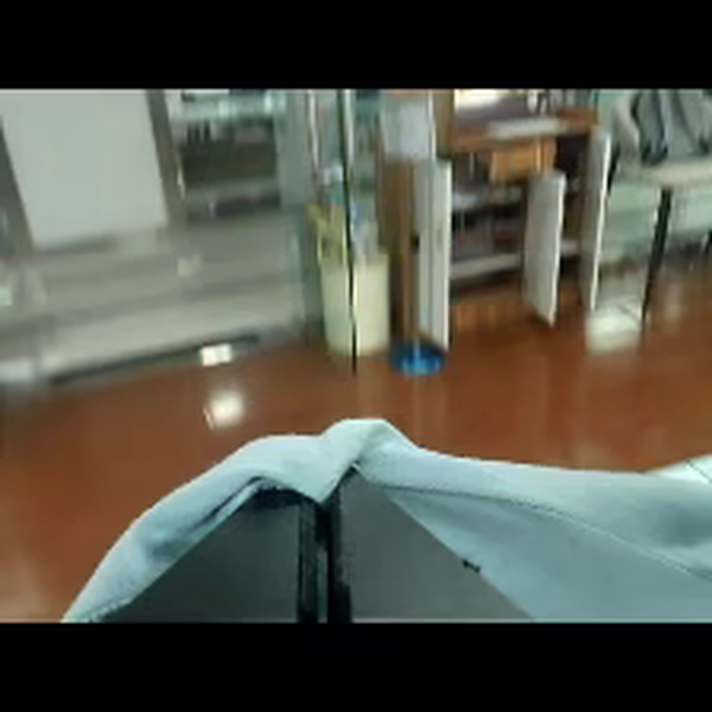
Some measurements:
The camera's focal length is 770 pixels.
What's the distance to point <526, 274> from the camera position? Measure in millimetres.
Estimated at 3341 mm.
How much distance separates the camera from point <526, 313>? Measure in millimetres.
The depth is 3380 mm.
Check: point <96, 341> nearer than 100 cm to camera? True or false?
False
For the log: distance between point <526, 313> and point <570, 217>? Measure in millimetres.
449 mm or so.
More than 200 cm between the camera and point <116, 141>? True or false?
True
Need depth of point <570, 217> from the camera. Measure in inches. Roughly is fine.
Its depth is about 130 in.
